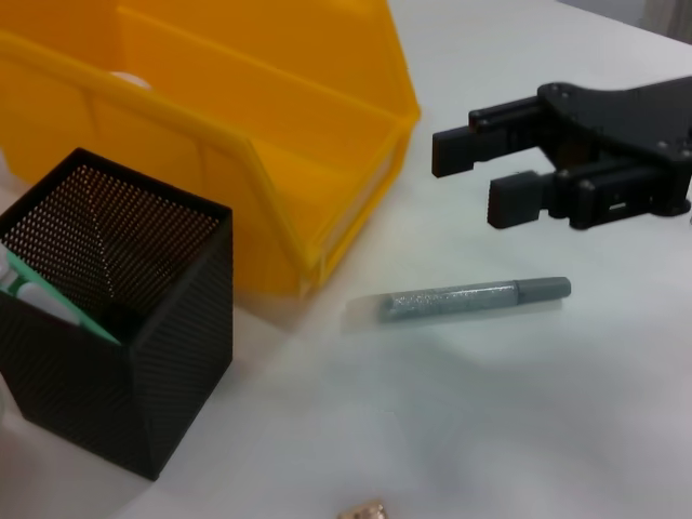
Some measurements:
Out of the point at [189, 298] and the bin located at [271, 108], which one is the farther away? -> The bin located at [271, 108]
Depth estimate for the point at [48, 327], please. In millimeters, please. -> 219 mm
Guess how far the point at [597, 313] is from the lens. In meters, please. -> 0.382 m
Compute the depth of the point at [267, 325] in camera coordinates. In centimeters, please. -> 35.3 cm
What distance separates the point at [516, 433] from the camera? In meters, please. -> 0.327 m
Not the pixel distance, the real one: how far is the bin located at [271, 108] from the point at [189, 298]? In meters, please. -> 0.204 m
